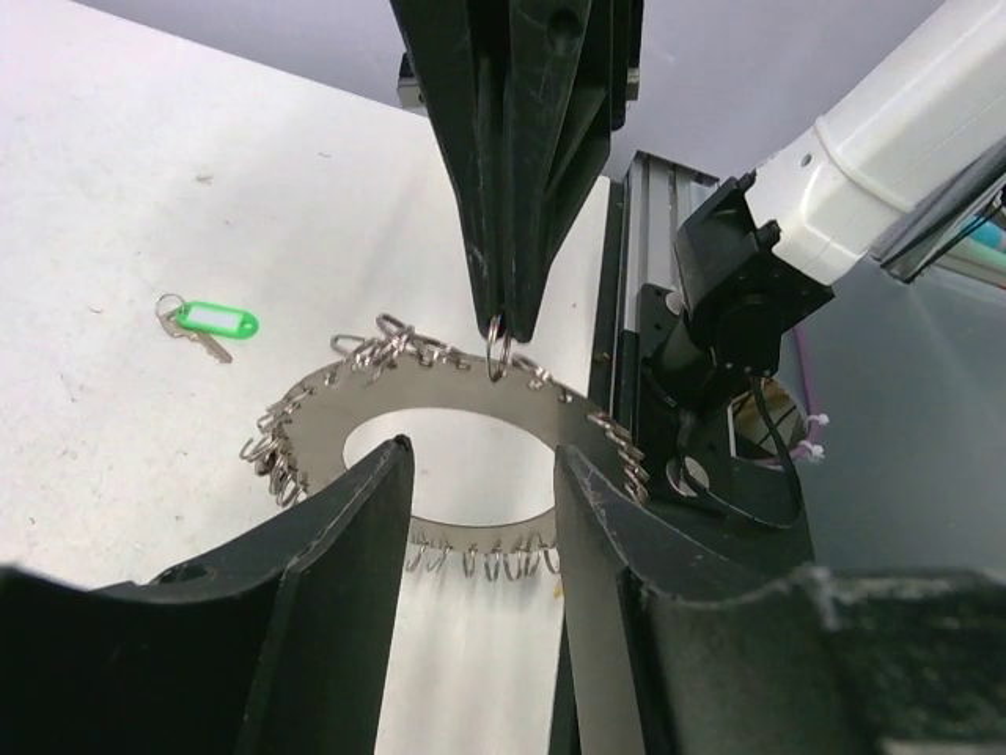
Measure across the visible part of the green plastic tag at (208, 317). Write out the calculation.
Physical size ≈ 4.9 cm
Opposite edges: (177, 311), (257, 328)
Size in pixels = sqrt((257 - 177)^2 + (328 - 311)^2) = 82 px
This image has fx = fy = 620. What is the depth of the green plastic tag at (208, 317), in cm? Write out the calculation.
Distance from the camera = focal length * physical size / size in pixels = 620 * 4.9 / 82 = 37.0 cm
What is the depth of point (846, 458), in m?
0.46
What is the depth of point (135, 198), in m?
0.43
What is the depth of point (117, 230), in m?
0.41
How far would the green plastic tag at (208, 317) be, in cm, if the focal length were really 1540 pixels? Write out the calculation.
Distance from the camera = focal length * physical size / size in pixels = 1540 * 4.9 / 82 = 92.0 cm
